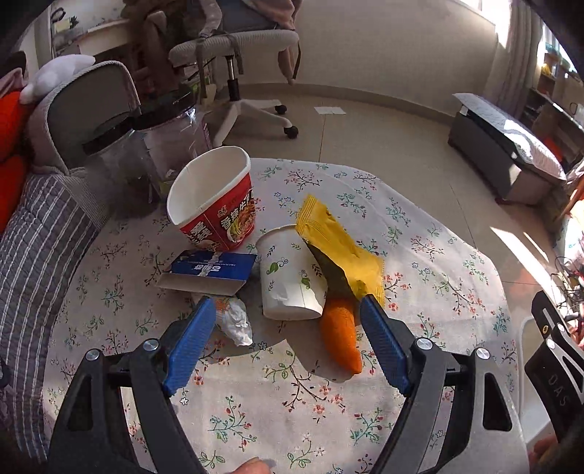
**Now determine: the floral tablecloth at x=420, y=226 or the red noodle cup at x=211, y=204, which is farther from the camera?**
floral tablecloth

**Range to the yellow wrapper at x=339, y=244, in cm?**
21

**Which object lies further away from the lens, the black lid at x=163, y=115 or point x=306, y=415?**
black lid at x=163, y=115

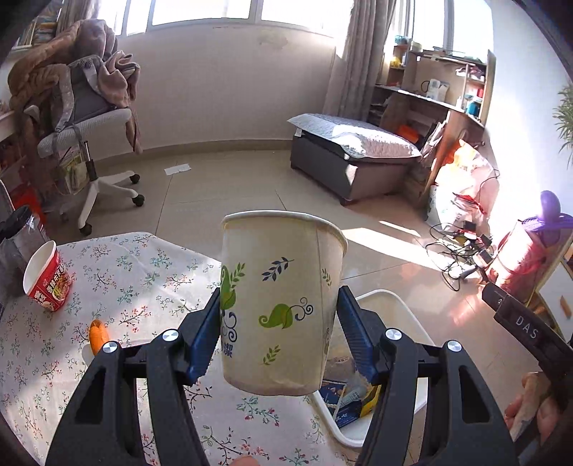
**Now determine: point x=286, y=129 or the low table at x=136, y=272, which is farther from the camera?**
point x=286, y=129

**Range to point x=367, y=115, in cm?**
145

**Which object lies further away from the lens, point x=307, y=177 or point x=278, y=308?**
point x=307, y=177

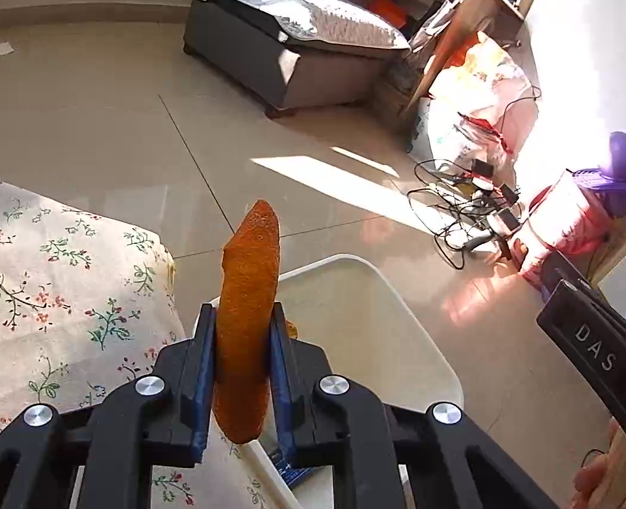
**Now determine: the white bin at x=420, y=332 or the floral tablecloth at x=22, y=261, which is farther from the camera?**
white bin

**Range to point x=461, y=56, in cm?**
111

**Which object lies further away from the lens, point x=264, y=351 or point x=449, y=418?**
point x=264, y=351

